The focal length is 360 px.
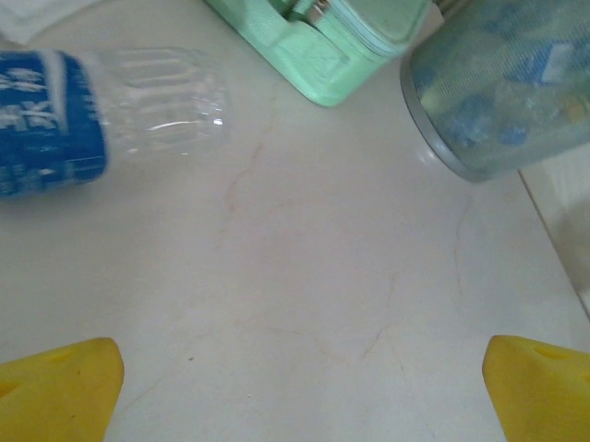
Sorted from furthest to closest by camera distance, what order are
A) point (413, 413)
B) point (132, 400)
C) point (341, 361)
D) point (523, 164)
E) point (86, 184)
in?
point (523, 164), point (413, 413), point (341, 361), point (86, 184), point (132, 400)

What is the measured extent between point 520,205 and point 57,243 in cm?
60.4

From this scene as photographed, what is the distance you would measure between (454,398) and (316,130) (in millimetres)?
270

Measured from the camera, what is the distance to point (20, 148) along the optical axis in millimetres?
146

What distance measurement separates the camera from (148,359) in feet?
0.630

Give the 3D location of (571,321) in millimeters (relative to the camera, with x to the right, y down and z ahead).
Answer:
(398, 144, 514)

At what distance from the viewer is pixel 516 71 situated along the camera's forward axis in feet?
1.192

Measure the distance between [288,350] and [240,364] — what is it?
0.036m

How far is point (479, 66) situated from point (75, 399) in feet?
1.450

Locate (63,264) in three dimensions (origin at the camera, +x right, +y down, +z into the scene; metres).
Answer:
(-0.119, 0.022, 0.185)

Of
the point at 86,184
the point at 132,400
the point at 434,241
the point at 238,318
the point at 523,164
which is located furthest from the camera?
the point at 523,164

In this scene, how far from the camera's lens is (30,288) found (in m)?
0.174

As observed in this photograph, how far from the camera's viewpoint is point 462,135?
432 mm

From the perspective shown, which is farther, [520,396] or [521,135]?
[521,135]

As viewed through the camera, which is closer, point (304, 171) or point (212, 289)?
point (212, 289)

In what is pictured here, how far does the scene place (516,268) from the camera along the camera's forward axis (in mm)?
475

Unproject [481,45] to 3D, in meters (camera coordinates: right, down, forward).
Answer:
(0.197, -0.185, 0.379)

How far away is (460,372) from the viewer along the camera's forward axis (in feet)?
1.092

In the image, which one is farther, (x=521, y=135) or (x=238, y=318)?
(x=521, y=135)

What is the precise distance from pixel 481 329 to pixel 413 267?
11.2 centimetres

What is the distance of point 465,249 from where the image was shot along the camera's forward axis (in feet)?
1.365

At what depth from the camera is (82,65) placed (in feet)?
0.532

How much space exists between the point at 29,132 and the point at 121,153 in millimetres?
36
